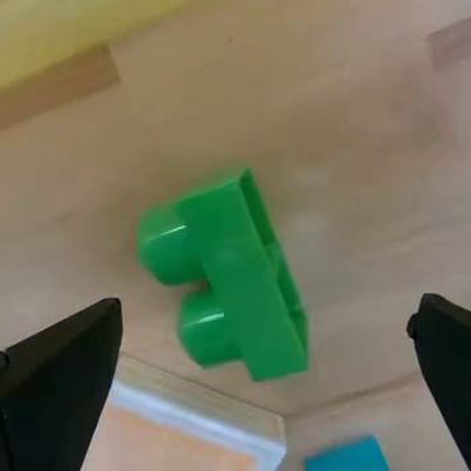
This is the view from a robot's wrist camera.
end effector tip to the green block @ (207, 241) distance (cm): 3
